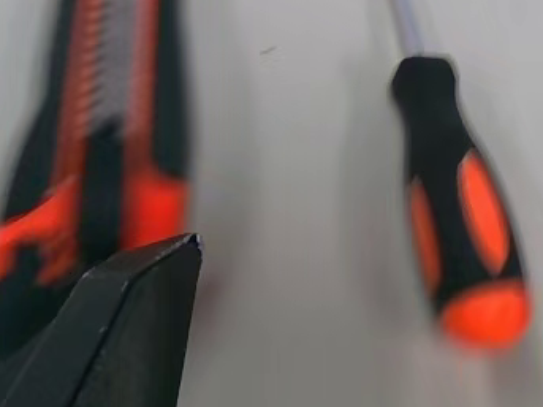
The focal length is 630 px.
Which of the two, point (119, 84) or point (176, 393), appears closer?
point (176, 393)

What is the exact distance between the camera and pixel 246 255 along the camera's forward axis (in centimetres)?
15.0

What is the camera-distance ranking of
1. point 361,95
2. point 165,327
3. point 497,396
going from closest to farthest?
point 165,327 → point 497,396 → point 361,95

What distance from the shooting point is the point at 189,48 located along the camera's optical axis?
0.583ft

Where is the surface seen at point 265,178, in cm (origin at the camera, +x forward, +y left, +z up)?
(16.1, 0.1, 0.6)

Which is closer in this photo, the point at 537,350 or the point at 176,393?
the point at 176,393

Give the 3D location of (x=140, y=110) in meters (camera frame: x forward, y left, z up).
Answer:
(0.149, 0.029, 0.021)

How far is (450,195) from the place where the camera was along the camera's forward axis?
14.5 cm

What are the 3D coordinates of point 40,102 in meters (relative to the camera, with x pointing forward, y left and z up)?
(0.154, 0.053, 0.023)

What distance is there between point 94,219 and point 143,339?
0.201 feet

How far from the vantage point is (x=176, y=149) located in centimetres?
14.8

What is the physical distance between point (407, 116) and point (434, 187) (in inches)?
1.06

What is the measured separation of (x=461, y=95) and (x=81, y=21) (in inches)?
4.10

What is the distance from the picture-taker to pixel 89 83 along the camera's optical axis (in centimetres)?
15.2

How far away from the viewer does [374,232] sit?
15.7cm

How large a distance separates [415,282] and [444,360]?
2.0cm

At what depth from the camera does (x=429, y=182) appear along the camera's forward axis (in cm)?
14.9

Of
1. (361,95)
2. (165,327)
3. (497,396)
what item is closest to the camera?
(165,327)

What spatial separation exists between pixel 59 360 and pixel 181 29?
0.389ft

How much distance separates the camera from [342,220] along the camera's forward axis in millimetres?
158

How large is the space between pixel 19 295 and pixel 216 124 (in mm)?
65

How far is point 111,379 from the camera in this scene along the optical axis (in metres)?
0.069

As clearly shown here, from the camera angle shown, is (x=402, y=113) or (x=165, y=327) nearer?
(x=165, y=327)
